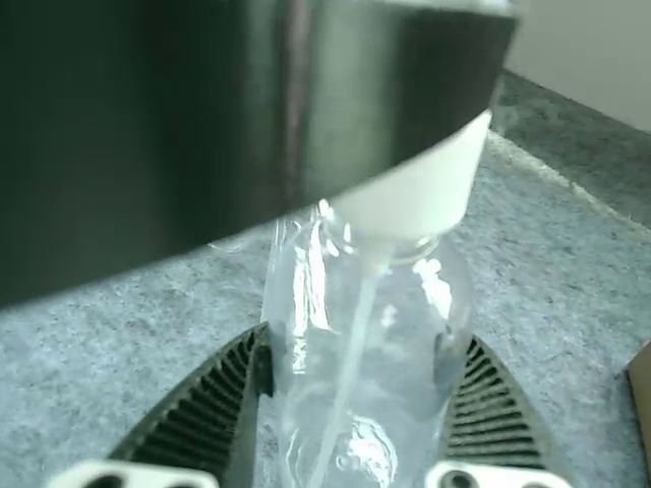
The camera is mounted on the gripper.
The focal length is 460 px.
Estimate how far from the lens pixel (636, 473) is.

18.7 cm

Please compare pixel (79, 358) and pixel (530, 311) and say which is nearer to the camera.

pixel (79, 358)

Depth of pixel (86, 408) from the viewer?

17.2 cm

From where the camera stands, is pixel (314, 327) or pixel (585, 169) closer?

pixel (314, 327)

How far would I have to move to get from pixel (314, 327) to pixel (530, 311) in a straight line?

16.1 cm

